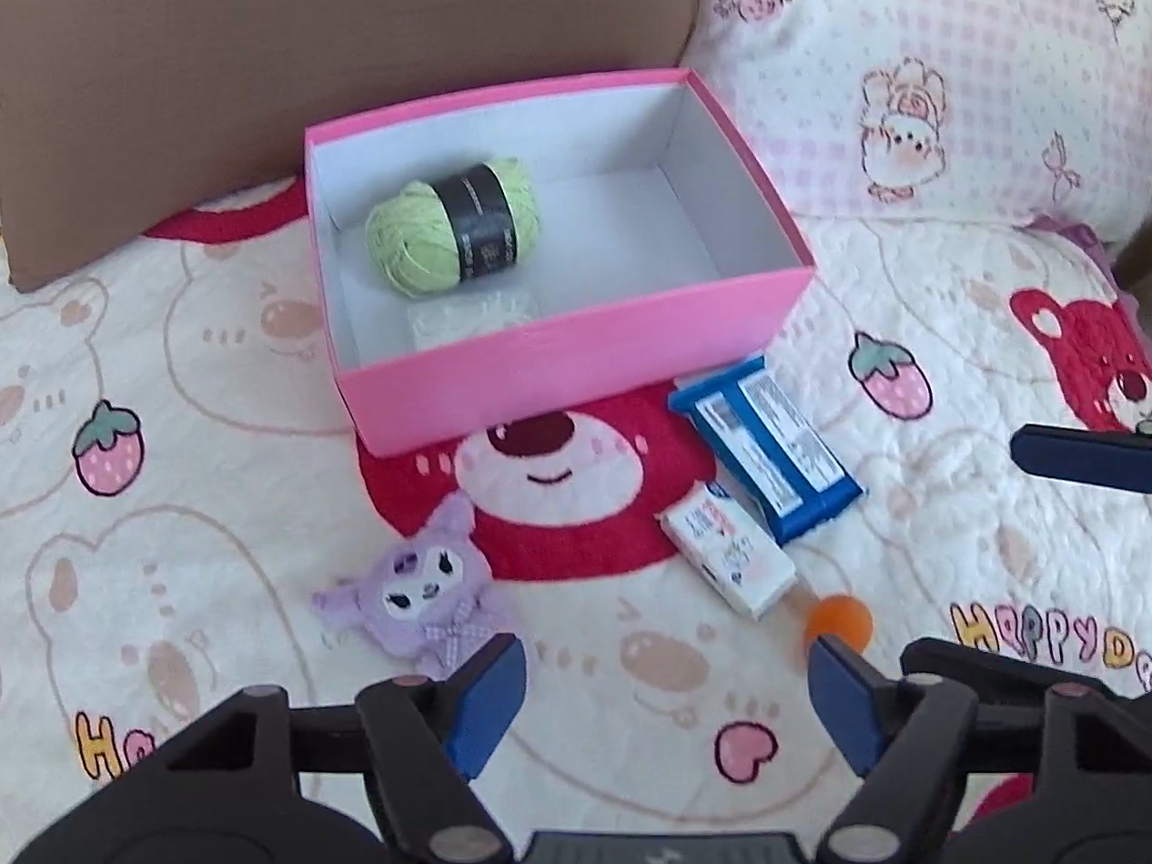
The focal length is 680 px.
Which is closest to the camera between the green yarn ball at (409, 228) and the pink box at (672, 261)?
The green yarn ball.
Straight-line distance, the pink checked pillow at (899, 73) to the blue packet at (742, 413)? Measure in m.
0.349 m.
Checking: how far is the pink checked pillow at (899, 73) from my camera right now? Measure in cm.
48.3 cm.
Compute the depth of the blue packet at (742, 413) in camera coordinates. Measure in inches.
17.4 in.
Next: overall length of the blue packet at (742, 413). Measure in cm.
12.1 cm.
